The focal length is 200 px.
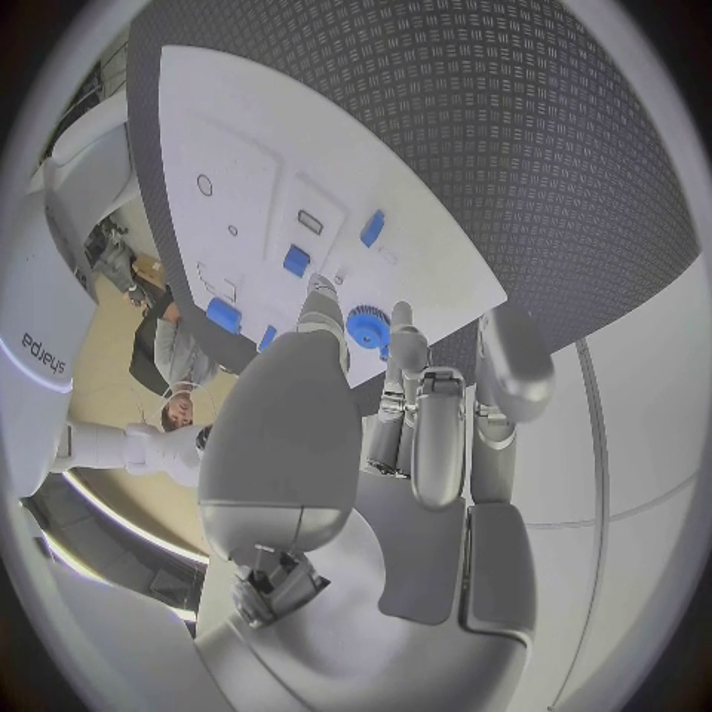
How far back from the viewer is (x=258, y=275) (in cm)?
23.3

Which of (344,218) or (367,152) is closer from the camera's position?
(367,152)

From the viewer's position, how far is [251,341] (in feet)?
1.30

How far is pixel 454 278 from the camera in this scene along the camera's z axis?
171 mm

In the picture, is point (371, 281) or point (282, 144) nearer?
point (282, 144)

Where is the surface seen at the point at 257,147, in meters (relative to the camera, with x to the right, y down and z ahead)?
(-0.083, -0.136, 0.117)

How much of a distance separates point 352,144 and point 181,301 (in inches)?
19.64

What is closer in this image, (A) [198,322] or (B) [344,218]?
(B) [344,218]

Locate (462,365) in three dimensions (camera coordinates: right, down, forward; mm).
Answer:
(146, 10, 263)

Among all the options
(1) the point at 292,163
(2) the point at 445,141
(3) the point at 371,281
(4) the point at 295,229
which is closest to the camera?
(2) the point at 445,141

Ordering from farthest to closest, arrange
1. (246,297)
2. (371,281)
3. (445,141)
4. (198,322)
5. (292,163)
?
(198,322)
(246,297)
(371,281)
(292,163)
(445,141)

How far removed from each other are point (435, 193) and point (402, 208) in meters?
0.03

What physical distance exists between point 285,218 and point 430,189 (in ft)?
0.42

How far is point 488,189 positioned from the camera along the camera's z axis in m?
0.11

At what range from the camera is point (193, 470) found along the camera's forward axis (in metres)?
0.29

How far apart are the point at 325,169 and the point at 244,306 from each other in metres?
0.24

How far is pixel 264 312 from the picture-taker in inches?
11.44

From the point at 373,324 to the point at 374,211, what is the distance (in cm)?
10.4

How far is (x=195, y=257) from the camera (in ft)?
0.76

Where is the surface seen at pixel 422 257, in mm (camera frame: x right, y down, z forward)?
(56, -71, 167)

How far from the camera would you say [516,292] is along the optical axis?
0.527 ft

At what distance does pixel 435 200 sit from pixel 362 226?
2.47 inches

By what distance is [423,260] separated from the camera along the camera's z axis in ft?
0.55
